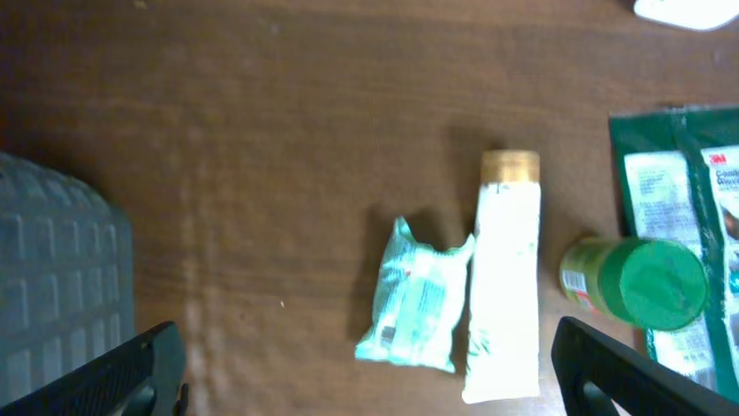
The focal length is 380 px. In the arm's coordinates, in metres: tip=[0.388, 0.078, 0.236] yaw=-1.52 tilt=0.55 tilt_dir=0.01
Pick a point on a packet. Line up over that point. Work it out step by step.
Packet: at (419, 294)
Where the gripper would land: (362, 272)
Gap right in the picture ≈ 0.048 m
Gap up in the picture ≈ -0.015 m
Picture right, in the arm's axes = (cos(yaw), sin(yaw)) = (cos(-1.52), sin(-1.52)) = (0.051, -0.999)
Picture up, in the arm's axes = (-sin(yaw), cos(yaw)) = (0.999, 0.051)
Move = gap right × picture right + gap up × picture up = 0.048 × (0.051, -0.999) + (-0.015) × (0.999, 0.051) = (-0.013, -0.049) m
Target = tip + move = (0.388, 0.078) + (-0.013, -0.049) = (0.375, 0.029) m
Distance to move = √((-0.013)² + (-0.049)²) = 0.051 m
Lined up before the move (within 0.02 m)? 0.051 ≥ 0.02, so no
